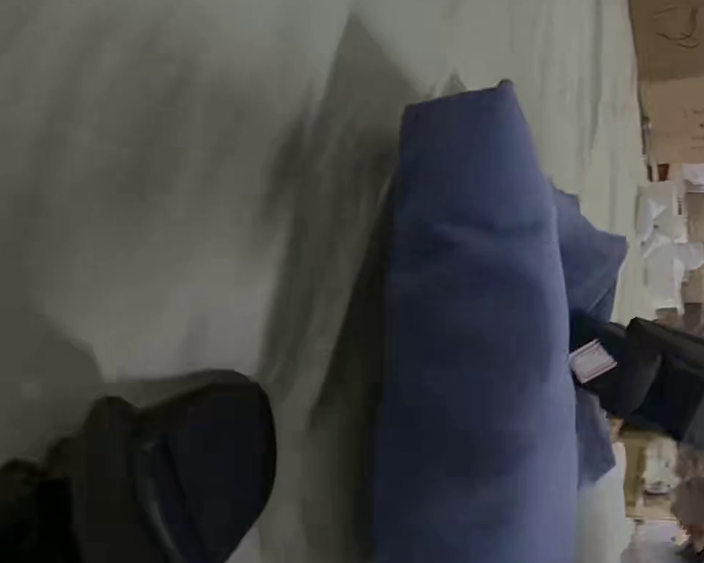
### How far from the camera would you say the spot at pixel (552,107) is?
Approximately 22.8 centimeters.

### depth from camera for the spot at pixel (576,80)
The camera is 26.5 centimeters from the spot at pixel (576,80).

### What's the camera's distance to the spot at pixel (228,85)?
Roughly 8.7 centimeters from the viewpoint.

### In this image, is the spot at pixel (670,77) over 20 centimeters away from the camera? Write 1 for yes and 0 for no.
1

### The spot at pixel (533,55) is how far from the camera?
About 20.0 centimeters from the camera.

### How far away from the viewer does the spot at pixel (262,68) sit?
Its depth is about 9.2 centimeters.

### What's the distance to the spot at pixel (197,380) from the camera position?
About 8.9 centimeters from the camera.

